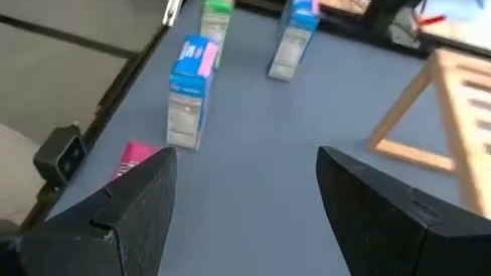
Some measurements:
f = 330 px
> How far forward of the tool tip is the pink Raisin Bran box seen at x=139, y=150, along the tool axis? [millimeters]
The approach-axis offset between the TCP and the pink Raisin Bran box is 147 mm.
> Does the pink Raisin Bran box lie on the left-hand or right-hand side of the gripper?
To reach the pink Raisin Bran box, the hand has to go left.
